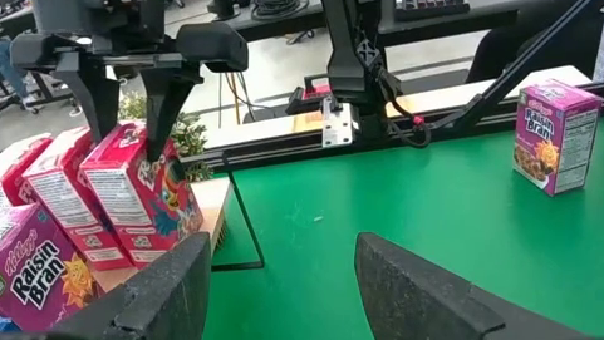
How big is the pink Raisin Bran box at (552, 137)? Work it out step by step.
Actual size: about 12.5 cm
Opposite edges: (543, 188), (563, 85)
Size in the image = sqrt((563 - 543)^2 + (188 - 85)^2) = 105 px
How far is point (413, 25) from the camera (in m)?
0.929
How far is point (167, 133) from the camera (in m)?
0.326
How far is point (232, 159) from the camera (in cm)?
75.3
